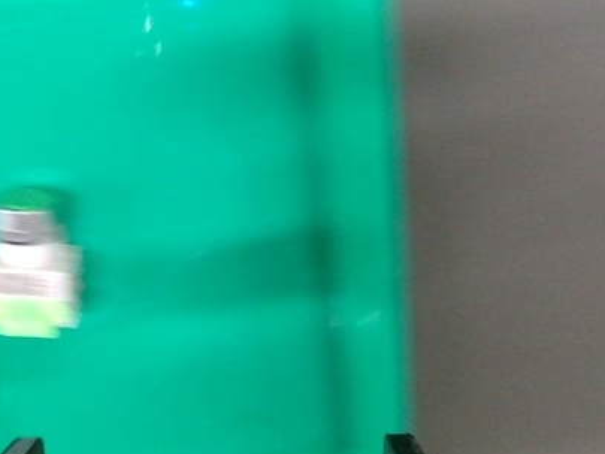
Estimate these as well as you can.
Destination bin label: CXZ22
Q: Could you estimate how far the spot at (94,351) is from the camera in centimetres? Use a full sentence.
A: In this image, the depth of the spot at (94,351) is roughly 30 centimeters.
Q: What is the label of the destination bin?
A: The destination bin is labelled CXZ22.
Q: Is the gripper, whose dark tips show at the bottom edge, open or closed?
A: It is open.
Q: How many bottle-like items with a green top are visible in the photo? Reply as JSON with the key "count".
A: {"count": 1}
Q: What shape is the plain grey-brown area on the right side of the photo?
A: It is roughly a tall, upright rectangle.
